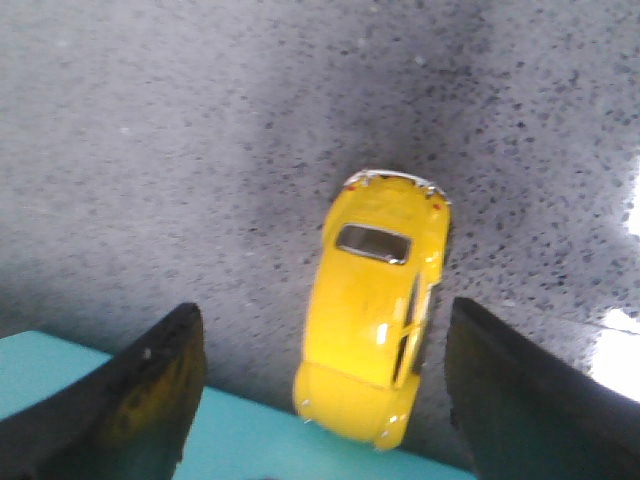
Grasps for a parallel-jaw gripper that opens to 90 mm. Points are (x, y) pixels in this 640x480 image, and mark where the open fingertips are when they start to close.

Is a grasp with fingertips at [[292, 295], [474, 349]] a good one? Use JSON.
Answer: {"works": true}

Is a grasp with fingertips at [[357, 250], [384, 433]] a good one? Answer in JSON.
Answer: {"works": false, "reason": "finger_hits_object"}

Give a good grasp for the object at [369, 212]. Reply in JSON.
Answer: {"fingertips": [[309, 282], [461, 326]]}

